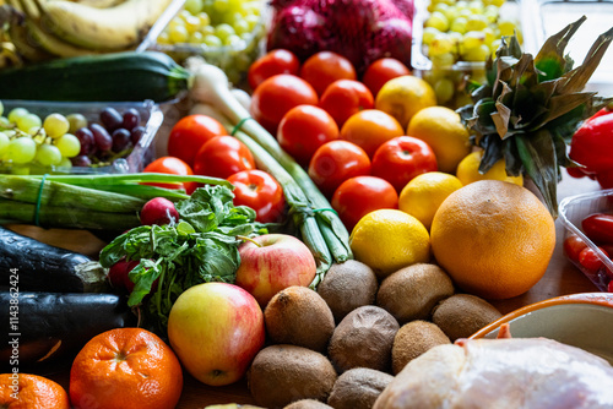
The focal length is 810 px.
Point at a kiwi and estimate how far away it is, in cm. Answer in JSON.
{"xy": [413, 292], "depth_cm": 65.0}
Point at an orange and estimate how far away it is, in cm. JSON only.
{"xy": [493, 238], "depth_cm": 64.7}
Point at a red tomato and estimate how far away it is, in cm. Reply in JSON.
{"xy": [280, 99], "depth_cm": 89.1}
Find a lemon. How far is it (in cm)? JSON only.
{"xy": [390, 241], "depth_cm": 69.3}
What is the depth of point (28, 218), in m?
0.747
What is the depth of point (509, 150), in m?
0.721
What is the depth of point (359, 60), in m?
0.996
